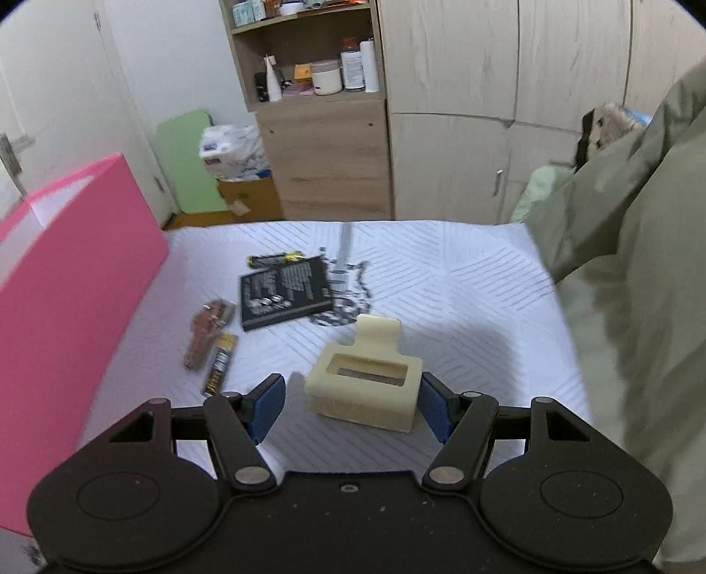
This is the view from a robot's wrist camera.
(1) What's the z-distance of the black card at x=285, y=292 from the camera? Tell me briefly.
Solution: Close to 22.5 cm.
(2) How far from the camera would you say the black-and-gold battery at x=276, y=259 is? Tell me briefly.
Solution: About 24.8 cm.
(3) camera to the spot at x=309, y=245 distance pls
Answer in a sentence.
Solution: Its depth is about 26.2 cm.
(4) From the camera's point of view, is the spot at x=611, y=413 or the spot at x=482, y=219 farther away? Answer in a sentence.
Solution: The spot at x=482, y=219 sits farther back.
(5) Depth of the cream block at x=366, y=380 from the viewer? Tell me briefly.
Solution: Depth: 16.0 cm.
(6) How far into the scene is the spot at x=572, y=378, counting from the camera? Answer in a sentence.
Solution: It's roughly 16.2 cm from the lens.
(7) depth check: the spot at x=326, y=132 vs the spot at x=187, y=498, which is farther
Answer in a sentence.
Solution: The spot at x=326, y=132 is further away.
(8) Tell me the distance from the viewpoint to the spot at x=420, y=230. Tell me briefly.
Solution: Maybe 25.6 cm.
